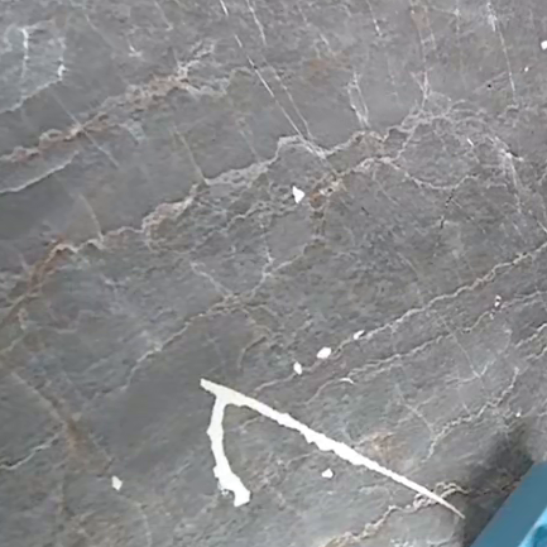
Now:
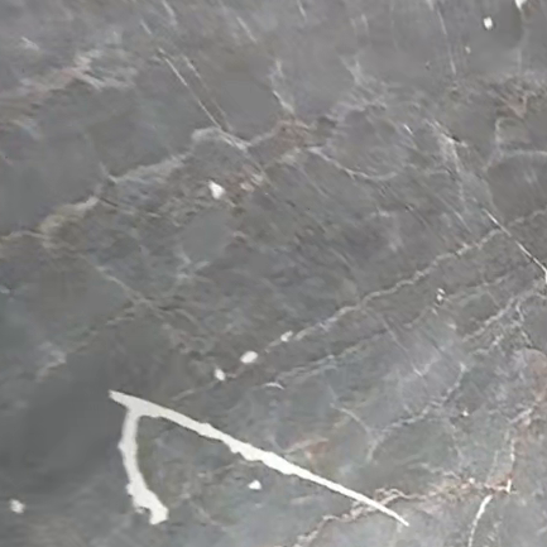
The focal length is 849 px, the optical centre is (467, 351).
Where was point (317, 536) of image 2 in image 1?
[382, 524]
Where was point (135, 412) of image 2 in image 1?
[222, 400]
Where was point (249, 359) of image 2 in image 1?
[324, 355]
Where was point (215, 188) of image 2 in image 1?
[297, 193]
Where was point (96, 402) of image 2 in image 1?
[188, 389]
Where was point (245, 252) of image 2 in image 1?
[323, 254]
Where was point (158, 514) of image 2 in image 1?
[241, 497]
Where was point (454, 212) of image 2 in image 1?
[511, 223]
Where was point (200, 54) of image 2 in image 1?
[285, 67]
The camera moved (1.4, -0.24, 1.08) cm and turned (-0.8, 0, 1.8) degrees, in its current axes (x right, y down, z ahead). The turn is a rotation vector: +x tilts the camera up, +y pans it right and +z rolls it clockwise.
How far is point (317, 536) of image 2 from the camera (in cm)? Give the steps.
Match in image 1: (382, 524)
Lens distortion: small, but non-square pixels can throw off triangulation
Depth ≈ 18.2 cm
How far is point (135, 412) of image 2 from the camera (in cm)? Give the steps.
Match in image 1: (222, 400)
Lens distortion: small
Without the rotation = (222, 400) rotated by (0.8, 0, -1.8) degrees = (224, 396)
Parallax in x = 224 - 135 = 89 px
Pixels from centre = 224 - 467 = -243 px
Depth = (focal length × move right - pixels from centre × move ahead) / parallax = (849 × 1.4 - (-243) × 1.08) / 89 = (1188.6 - (-262.44)) / 89 = 1451.04 / 89 = 16.3 cm
